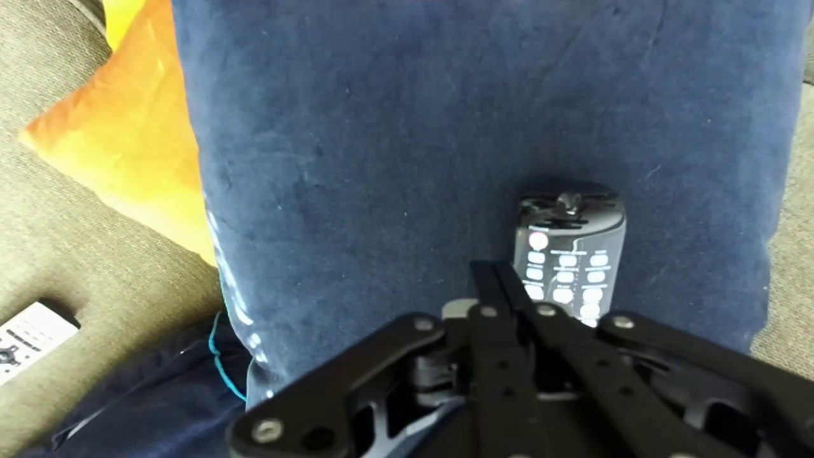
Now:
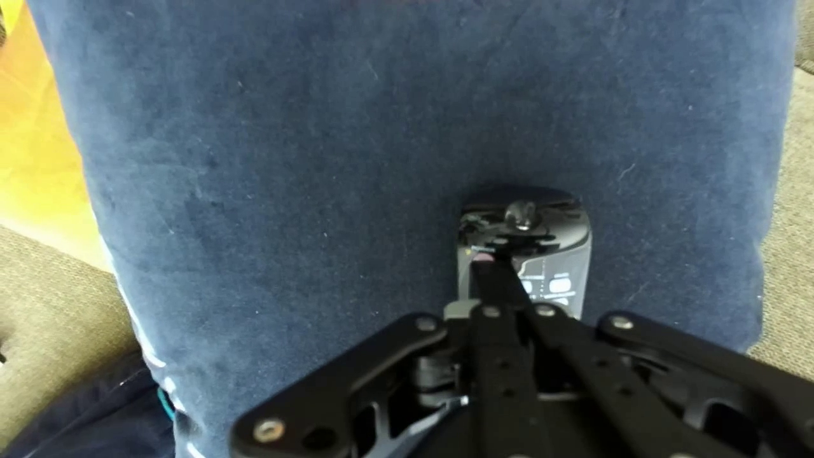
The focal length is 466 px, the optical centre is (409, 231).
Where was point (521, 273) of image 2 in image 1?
[568, 249]
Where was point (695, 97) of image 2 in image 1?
[714, 111]
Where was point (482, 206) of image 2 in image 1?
[535, 194]
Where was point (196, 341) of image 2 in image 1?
[287, 300]
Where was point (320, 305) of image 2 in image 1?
[396, 272]
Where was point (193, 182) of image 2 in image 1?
[302, 168]
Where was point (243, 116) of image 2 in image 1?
[347, 116]
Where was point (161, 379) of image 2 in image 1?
[247, 336]
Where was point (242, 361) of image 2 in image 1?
[326, 318]
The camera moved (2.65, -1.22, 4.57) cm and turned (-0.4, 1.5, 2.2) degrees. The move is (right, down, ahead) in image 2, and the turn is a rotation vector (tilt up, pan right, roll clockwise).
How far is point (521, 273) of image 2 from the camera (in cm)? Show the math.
In image 1: (568, 249)
Lens distortion: small
With the camera's turn undone = (568, 249) rotated by (0.4, -1.5, -2.2) degrees = (555, 240)
Shift in x = 555 - 521 = 34 px
Pixels from centre = 555 - 409 = 146 px
Depth = (focal length · move right - pixels from centre · move ahead) / shift = (466 · 2.65 - 146 · 4.57) / 34 = (1234.9 - 667.22) / 34 = 567.68 / 34 = 16.7 cm
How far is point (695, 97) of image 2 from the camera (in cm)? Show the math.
In image 1: (714, 111)
Lens distortion: small
With the camera's turn undone = (714, 111) rotated by (0.4, -1.5, -2.2) degrees = (693, 98)
Shift in x = 693 - 695 = -2 px, too small to triangulate
Estimated depth ≈ 21.2 cm
